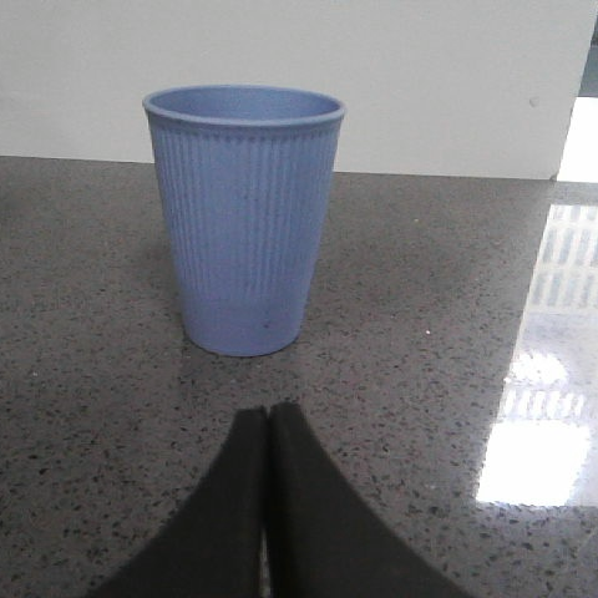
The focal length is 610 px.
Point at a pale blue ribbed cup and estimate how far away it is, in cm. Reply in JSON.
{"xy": [243, 218], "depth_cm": 23.3}
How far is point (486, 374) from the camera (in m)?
0.27
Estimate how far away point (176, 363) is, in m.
0.27
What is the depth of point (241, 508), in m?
0.08
